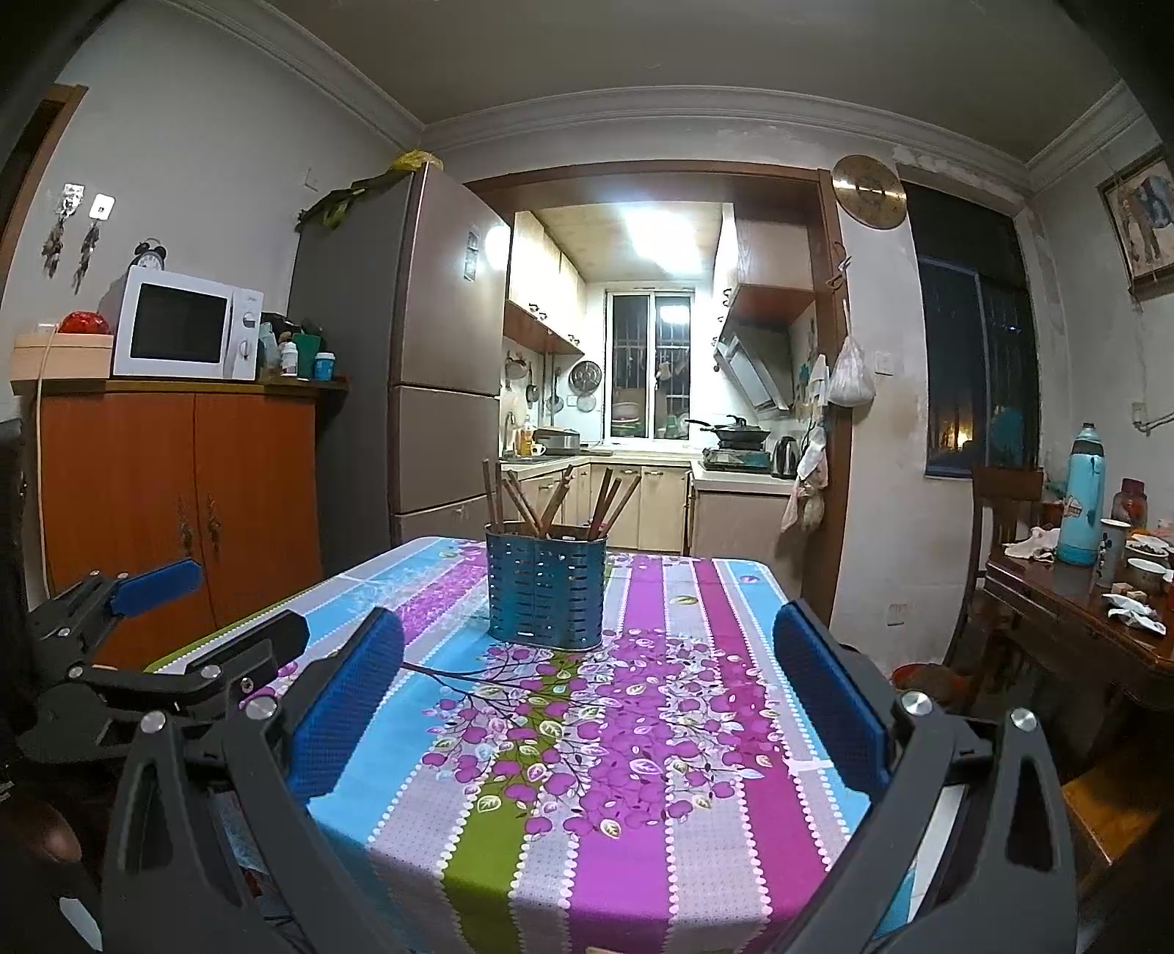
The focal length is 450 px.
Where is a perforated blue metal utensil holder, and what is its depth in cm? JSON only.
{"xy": [544, 584], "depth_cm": 51.7}
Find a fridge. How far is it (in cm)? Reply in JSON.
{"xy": [401, 286], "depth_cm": 107.3}
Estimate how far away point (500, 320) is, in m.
1.567
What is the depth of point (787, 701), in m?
0.394
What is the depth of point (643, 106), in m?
1.442
